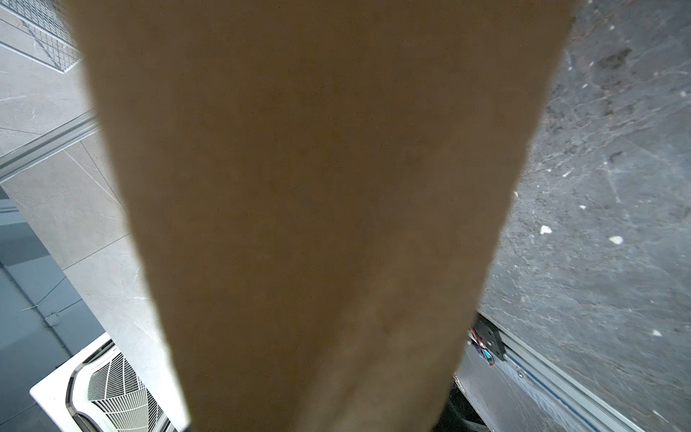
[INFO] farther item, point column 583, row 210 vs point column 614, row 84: Point column 583, row 210
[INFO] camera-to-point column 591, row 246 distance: 18.9 cm
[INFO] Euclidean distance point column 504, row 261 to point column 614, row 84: 21.4 cm
